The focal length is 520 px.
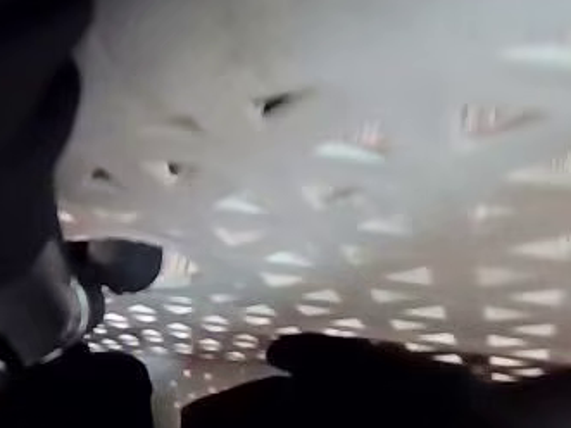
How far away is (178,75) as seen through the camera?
0.065m

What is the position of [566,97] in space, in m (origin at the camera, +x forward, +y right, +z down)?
(0.065, 0.030, -0.013)

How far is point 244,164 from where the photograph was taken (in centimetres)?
8.1

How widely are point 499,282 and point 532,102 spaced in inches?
1.74

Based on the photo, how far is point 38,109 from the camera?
0.058 meters

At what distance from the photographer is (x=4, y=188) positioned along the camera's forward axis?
0.061 m

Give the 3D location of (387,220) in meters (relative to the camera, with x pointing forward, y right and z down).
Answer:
(0.087, 0.015, 0.001)

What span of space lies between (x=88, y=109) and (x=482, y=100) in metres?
0.052

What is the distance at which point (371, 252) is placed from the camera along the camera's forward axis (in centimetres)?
9.6

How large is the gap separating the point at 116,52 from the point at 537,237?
2.67 inches

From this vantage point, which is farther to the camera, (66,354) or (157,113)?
(66,354)

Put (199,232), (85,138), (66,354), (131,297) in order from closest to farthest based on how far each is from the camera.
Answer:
(85,138) < (199,232) < (131,297) < (66,354)

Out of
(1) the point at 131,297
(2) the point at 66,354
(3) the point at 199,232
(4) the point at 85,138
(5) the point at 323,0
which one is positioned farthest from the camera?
(2) the point at 66,354

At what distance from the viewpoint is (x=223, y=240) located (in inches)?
4.03

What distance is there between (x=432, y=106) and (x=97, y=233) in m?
0.072

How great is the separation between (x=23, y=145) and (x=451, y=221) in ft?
0.206

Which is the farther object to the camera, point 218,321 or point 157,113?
point 218,321

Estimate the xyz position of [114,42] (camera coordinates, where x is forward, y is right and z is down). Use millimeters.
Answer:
(61, -21, -21)

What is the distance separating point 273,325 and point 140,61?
85mm

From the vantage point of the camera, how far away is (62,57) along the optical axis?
5.5 cm

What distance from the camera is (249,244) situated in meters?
0.101

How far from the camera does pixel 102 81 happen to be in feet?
0.224

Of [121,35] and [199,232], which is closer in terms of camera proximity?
[121,35]
